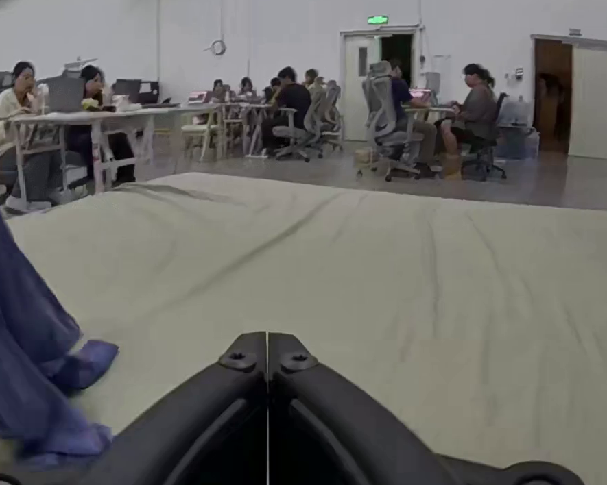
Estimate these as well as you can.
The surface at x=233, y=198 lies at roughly 118.8 cm from the camera.
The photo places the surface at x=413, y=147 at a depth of 397.7 cm.
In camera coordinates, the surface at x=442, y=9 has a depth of 573.6 cm.
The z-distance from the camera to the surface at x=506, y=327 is 53.2 cm.
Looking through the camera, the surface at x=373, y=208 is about 112.5 cm away.
